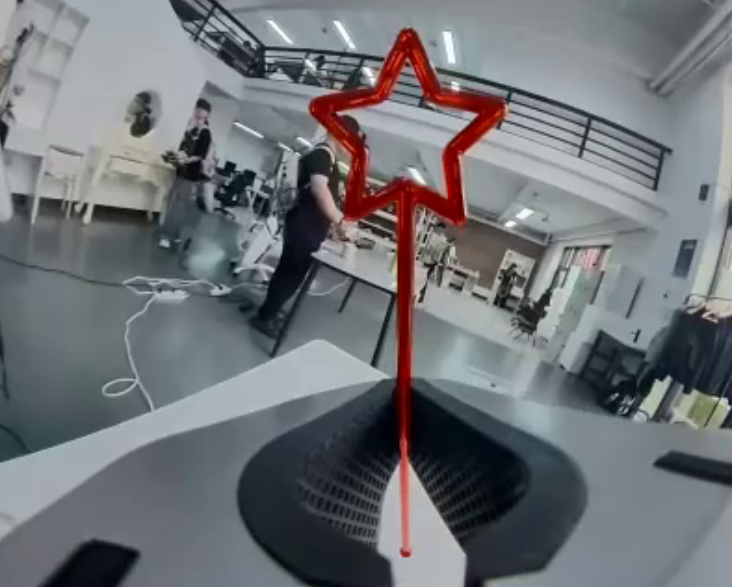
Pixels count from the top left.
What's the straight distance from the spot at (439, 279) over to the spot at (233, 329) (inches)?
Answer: 161.6in
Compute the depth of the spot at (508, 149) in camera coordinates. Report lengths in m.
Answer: 3.106m
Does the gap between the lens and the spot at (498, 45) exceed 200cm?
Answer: Yep
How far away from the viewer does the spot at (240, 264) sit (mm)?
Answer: 2799mm
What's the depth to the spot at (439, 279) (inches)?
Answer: 206.7in
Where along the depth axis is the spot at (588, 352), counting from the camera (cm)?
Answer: 325.2cm
